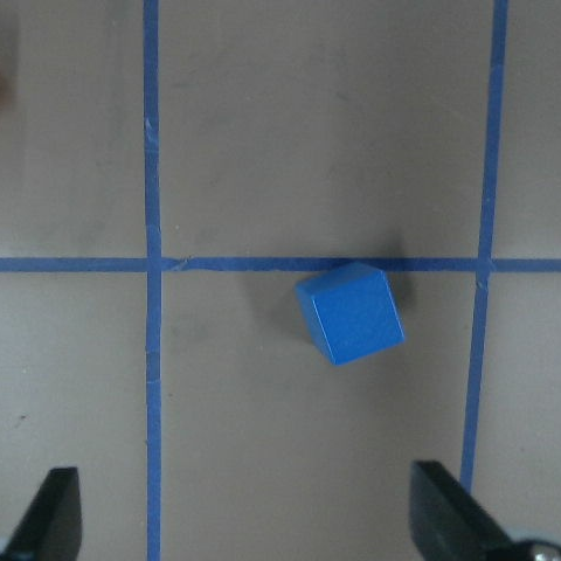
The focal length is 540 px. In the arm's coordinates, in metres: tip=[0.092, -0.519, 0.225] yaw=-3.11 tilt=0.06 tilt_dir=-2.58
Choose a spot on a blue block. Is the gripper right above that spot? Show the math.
Blue block: at (347, 306)
Going straight down, the gripper lands at: (201, 336)
Gap right in the picture ≈ 0.090 m
Gap up in the picture ≈ 0.025 m
Picture right, in the arm's axes = (cos(yaw), sin(yaw)) = (cos(-3.11), sin(-3.11)) = (-1.000, -0.032)
Picture up, in the arm's axes = (-sin(yaw), cos(yaw)) = (0.032, -1.000)
Move = gap right × picture right + gap up × picture up = 0.090 × (-1.000, -0.032) + 0.025 × (0.032, -1.000) = (-0.089, -0.028) m
New position = tip + move = (0.092, -0.519) + (-0.089, -0.028) = (0.003, -0.547) m
Distance to move = √((-0.089)² + (-0.028)²) = 0.093 m
Lined up (within 0.02 m)? 0.093 ≥ 0.02, so no
